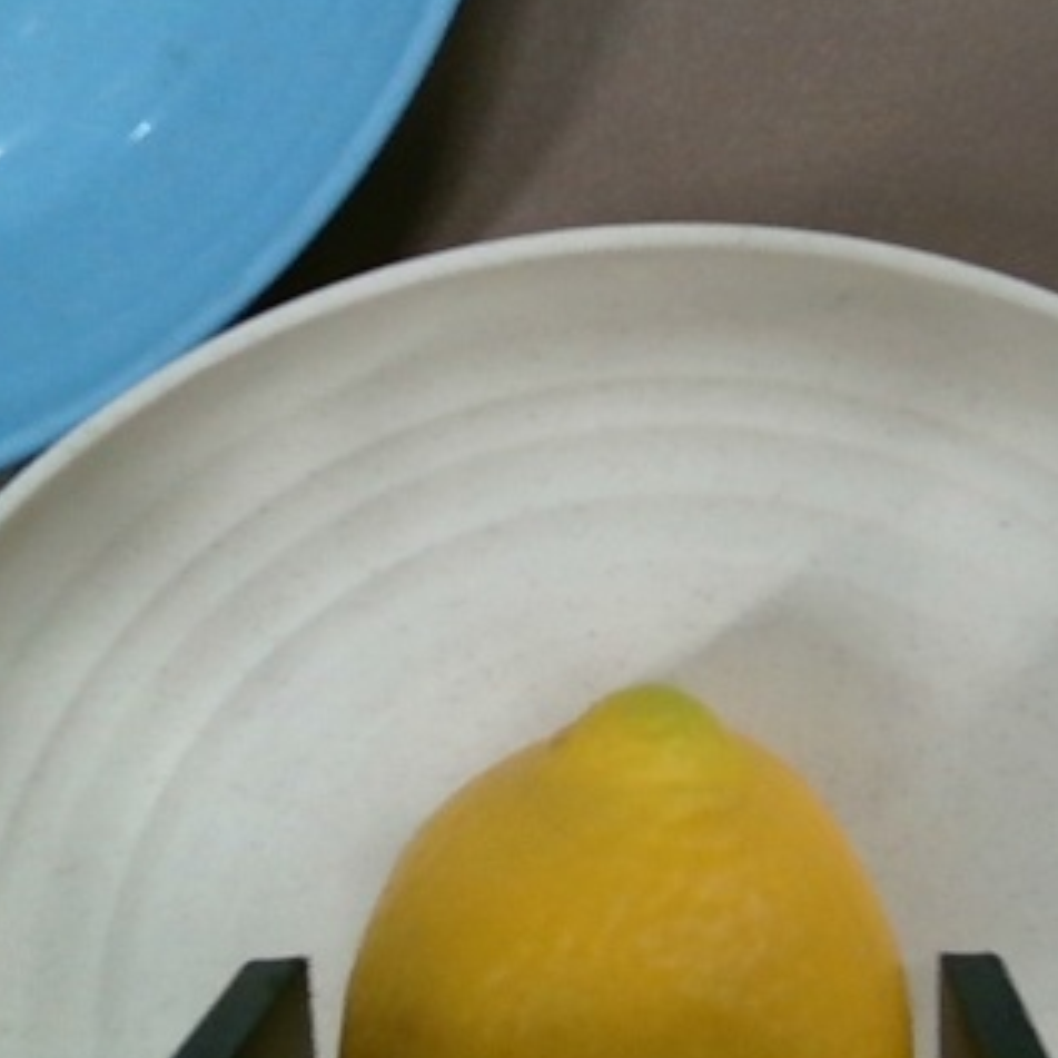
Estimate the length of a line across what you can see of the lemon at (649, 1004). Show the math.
True size ~ 5.8 cm
Endpoints: (348, 1004), (906, 1004)
Size in the image = 906 - 348 = 558 px
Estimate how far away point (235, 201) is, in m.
0.143
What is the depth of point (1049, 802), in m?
0.160
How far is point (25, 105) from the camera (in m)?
0.156
